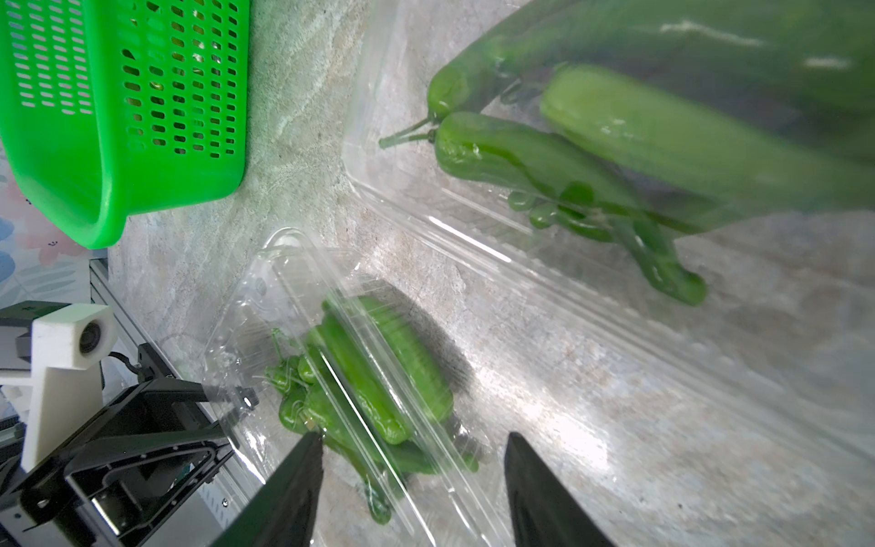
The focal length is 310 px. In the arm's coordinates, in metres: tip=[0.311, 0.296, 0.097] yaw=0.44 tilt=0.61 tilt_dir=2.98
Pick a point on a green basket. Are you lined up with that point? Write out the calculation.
Green basket: pixel (123, 78)
Going straight down, the gripper lands at: (498, 353)
Offset right in the picture ≈ -0.177 m
Offset up in the picture ≈ 0.135 m
Picture right, in the arm's axes = (cos(yaw), sin(yaw)) = (cos(0.44), sin(0.44)) = (0.905, 0.426)
Picture up, in the arm's axes = (-sin(yaw), cos(yaw)) = (-0.426, 0.905)
Move = offset right × picture right + offset up × picture up = -0.177 × (0.905, 0.426) + 0.135 × (-0.426, 0.905) = (-0.218, 0.047) m
Goal = tip + move = (0.311, 0.296) + (-0.218, 0.047) = (0.093, 0.343) m
Length of the move = √((-0.218)² + 0.047²) = 0.223 m
Lined up (within 0.02 m)? 0.223 ≥ 0.02, so no
